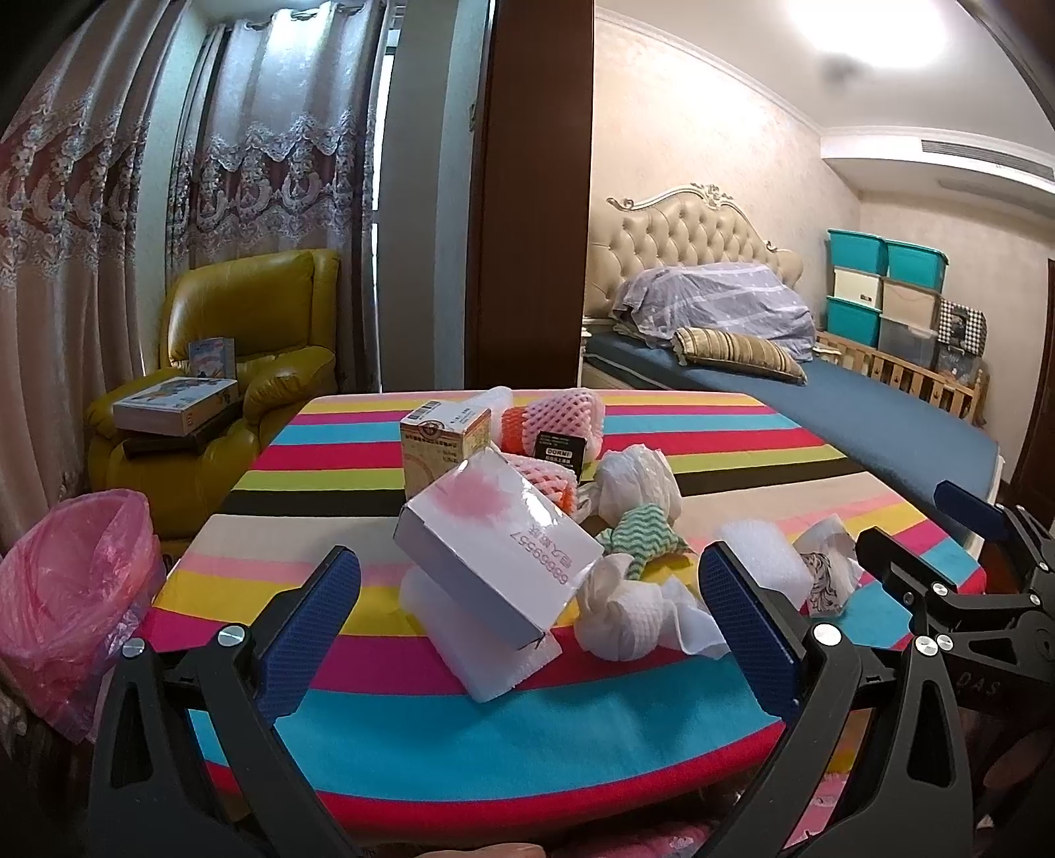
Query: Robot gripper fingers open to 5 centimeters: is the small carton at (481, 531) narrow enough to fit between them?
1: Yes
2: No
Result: 2: No
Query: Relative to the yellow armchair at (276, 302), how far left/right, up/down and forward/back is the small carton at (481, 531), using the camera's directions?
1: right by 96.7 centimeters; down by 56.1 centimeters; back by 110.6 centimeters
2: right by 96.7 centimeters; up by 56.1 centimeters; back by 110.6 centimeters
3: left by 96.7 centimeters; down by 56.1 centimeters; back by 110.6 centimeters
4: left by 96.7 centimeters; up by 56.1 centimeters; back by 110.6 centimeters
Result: 1: right by 96.7 centimeters; down by 56.1 centimeters; back by 110.6 centimeters
